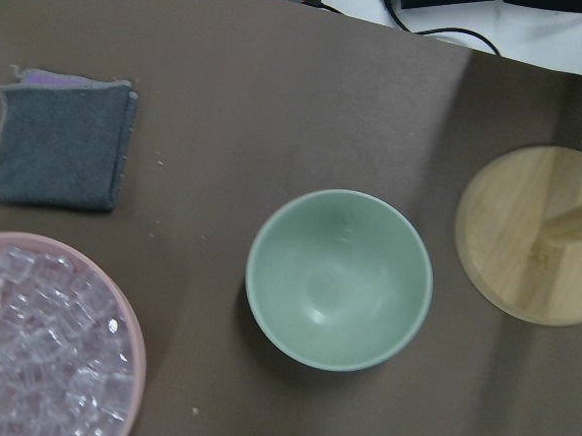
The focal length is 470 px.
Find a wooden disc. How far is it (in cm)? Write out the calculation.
Location: (527, 235)
Endpoints: (518, 149), (518, 318)
Size in pixels = 318 − 149 = 169 px
True size ≈ 14.1 cm
Distance = focal length × true size ÷ size in pixels = 470 × 14.1 ÷ 169 = 39.2 cm
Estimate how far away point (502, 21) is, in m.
0.507
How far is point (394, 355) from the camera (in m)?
0.386
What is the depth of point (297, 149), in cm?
42.5
